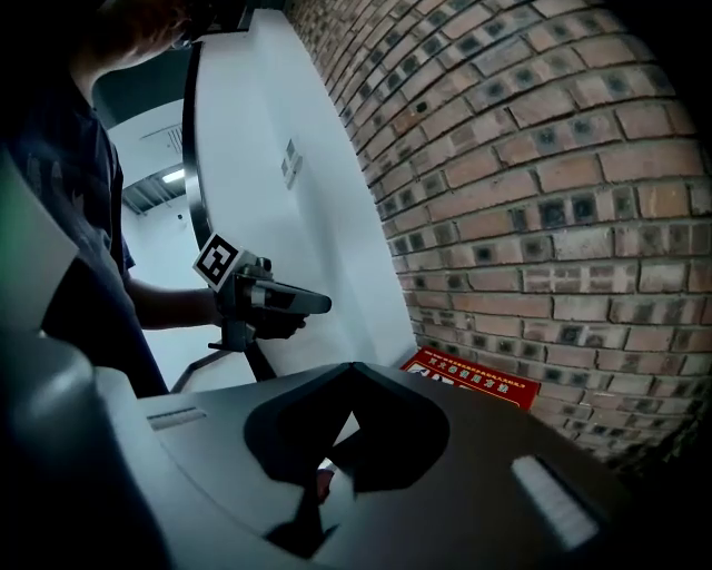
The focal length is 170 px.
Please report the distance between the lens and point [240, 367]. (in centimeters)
50.7

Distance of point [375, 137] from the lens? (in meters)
0.404

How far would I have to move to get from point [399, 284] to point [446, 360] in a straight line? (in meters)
0.286

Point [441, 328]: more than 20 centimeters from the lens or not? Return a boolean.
True

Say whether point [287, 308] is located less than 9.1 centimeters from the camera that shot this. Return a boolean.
False

